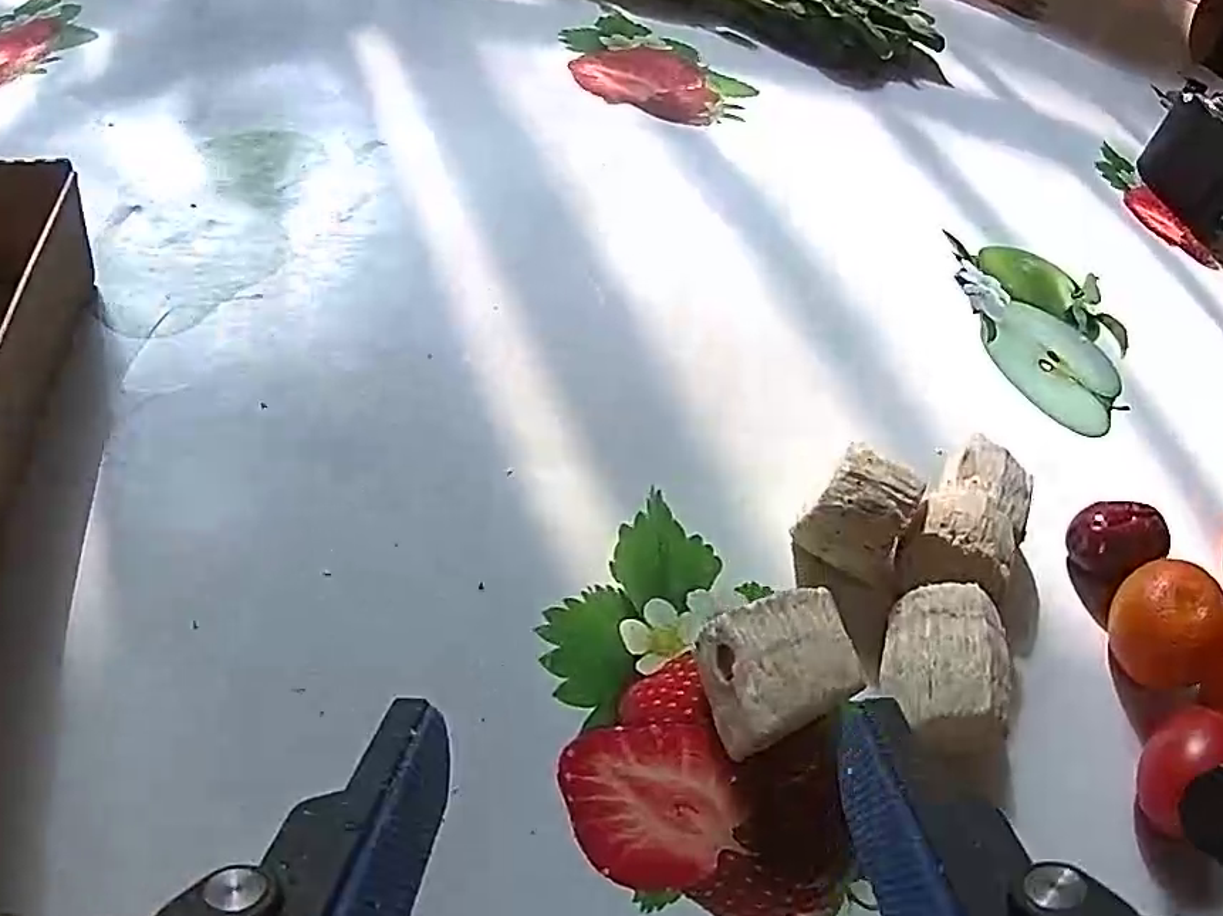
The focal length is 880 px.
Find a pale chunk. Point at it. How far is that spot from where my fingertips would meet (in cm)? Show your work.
Where the fingertips would meet: pixel (644, 714), depth ≈ 13.1 cm
Pale chunk: pixel (779, 661), depth ≈ 14.9 cm
Ahead = object depth - fingertip depth = 14.9 - 13.1 = 1.8 cm
Right of the fingertips ≈ 2.3 cm
Down from the fingertips ≈ -0.4 cm
Total distance = sqrt(ahead^2 + right^2 + down^2) = sqrt(1.8^2 + 2.3^2 + (-0.4)^2) = 2.9 cm
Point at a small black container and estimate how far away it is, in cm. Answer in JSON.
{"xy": [1205, 148], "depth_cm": 35.1}
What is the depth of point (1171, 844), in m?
0.173
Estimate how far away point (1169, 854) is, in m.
0.171
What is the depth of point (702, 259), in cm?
25.0
